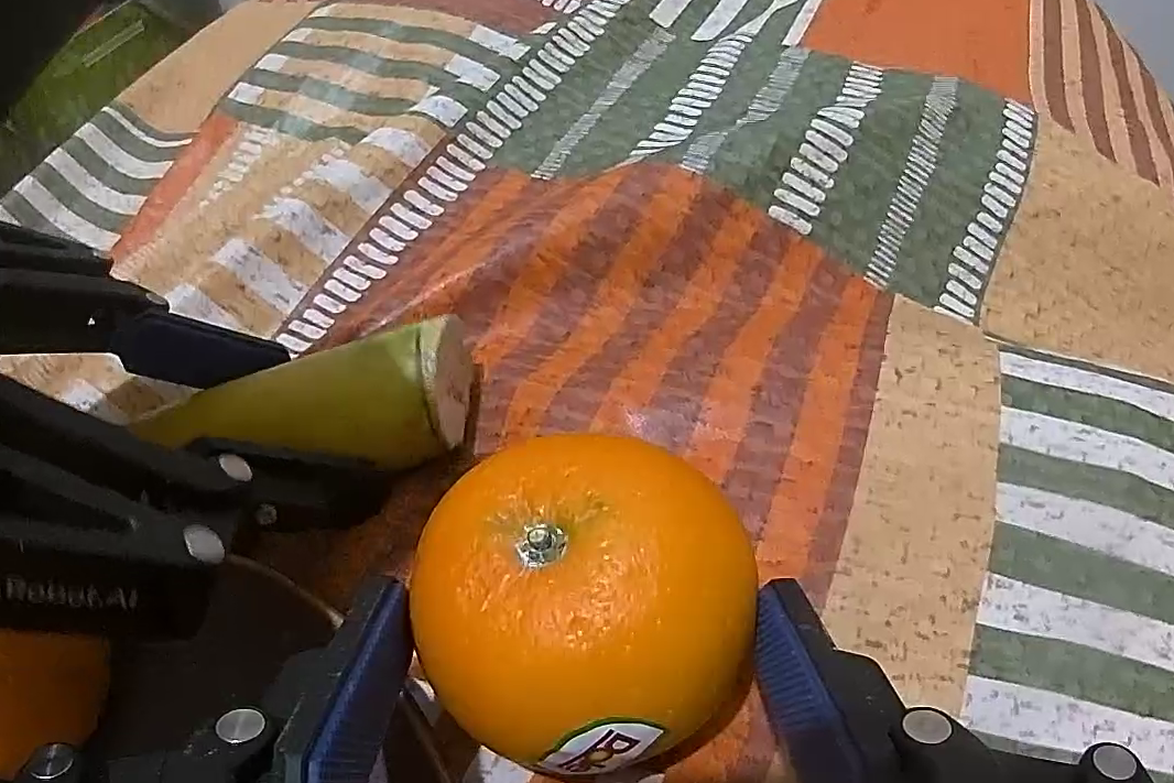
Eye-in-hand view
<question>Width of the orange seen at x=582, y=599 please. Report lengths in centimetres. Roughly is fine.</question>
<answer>I'd estimate 6 centimetres.</answer>
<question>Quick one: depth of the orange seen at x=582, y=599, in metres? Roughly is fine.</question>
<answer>Looks like 0.10 metres.</answer>
